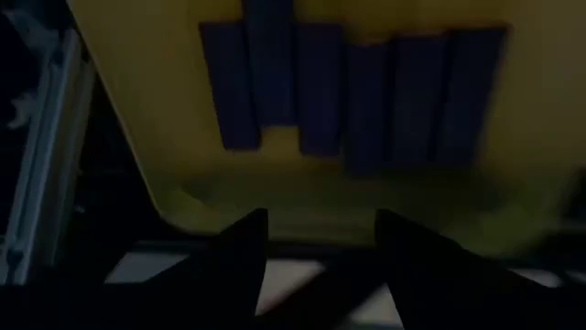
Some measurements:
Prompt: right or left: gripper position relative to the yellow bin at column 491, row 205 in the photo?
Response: Left

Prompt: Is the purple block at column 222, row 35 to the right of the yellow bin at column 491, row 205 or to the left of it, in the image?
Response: Left

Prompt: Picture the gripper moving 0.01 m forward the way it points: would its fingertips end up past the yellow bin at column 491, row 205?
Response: No

